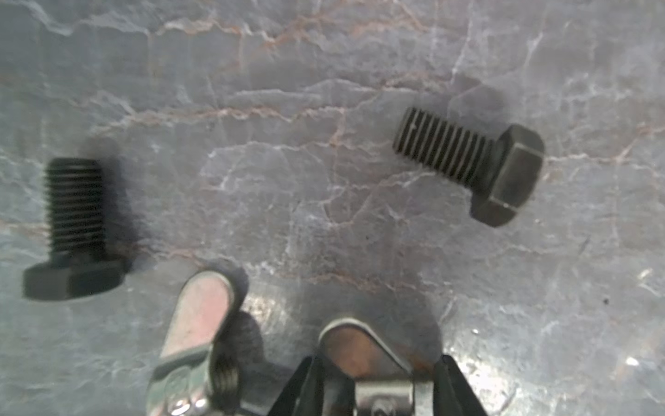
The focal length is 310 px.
Query: please estimate depth for the silver wing nut located at (382, 405)
I need it in centimeters.
Result: 9.0 centimeters
Query: What's the distance to the spot at pixel (576, 386) from the camera position (centimeters)?
Result: 9.3 centimeters
Query: What's the distance to the spot at pixel (432, 301) from the camera position (centimeters)?
Result: 9.3 centimeters
Query: Guess how far the spot at pixel (628, 148) is from the lens. I need it in centimeters.
Result: 7.9 centimeters
Query: Report the depth value at the spot at pixel (142, 382). I need it in centimeters.
Result: 10.7 centimeters
Query: Let me know the depth of the spot at pixel (448, 310). I need it in centimeters.
Result: 9.3 centimeters
